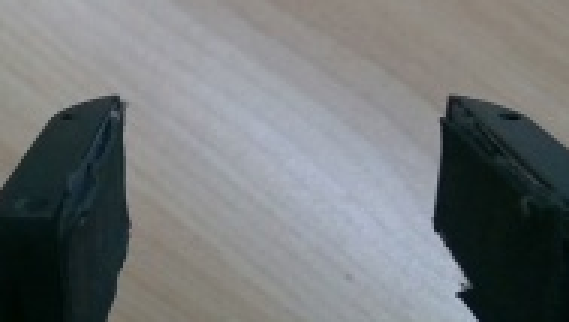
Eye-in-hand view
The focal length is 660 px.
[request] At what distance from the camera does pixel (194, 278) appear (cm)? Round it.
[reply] I'd say 20 cm.
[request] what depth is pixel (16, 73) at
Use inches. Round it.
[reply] Its depth is about 8 in.
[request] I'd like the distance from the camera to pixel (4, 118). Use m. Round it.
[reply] About 0.21 m.
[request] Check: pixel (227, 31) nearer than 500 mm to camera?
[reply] Yep
